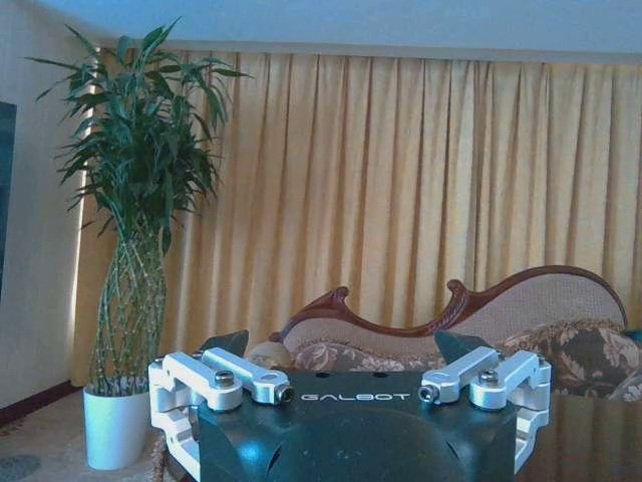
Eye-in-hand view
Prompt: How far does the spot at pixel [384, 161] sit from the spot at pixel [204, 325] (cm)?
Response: Straight line: 158.0 centimetres.

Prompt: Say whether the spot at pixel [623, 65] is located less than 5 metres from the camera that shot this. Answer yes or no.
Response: yes

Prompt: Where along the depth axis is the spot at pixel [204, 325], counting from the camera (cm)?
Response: 257.6 centimetres, roughly.

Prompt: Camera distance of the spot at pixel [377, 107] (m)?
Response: 2.553 metres.

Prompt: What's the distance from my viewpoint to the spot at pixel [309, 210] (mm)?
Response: About 2573 millimetres.

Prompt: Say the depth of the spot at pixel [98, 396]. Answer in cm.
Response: The spot at pixel [98, 396] sits about 186.4 centimetres away.

